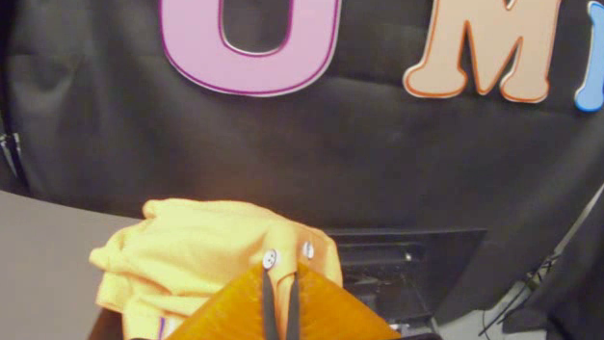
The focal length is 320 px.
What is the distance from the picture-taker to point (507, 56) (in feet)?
1.311

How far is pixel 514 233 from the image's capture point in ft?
2.135

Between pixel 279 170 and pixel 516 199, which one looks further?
pixel 516 199

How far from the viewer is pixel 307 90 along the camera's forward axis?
451 mm

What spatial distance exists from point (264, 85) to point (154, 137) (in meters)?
0.229

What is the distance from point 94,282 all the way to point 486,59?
1.908 ft

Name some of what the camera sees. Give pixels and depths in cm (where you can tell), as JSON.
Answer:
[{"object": "yellow garment", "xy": [186, 255]}, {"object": "black booth wall", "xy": [277, 154], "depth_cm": 51.8}]

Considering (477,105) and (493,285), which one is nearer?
(477,105)

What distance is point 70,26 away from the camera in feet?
1.249

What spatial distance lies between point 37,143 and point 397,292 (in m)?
0.685

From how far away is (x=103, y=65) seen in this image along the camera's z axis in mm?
439

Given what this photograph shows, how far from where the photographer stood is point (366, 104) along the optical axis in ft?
1.515

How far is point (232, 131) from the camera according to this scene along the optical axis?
500 mm

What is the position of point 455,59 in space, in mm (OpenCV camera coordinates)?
(227, -178, 395)

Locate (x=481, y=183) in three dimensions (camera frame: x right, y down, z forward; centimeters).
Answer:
(35.6, 4.0, 55.7)

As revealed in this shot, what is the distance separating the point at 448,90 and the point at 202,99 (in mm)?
383

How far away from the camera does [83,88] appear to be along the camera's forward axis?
0.449 m

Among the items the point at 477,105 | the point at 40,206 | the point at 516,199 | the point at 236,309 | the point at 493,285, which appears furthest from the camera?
the point at 493,285
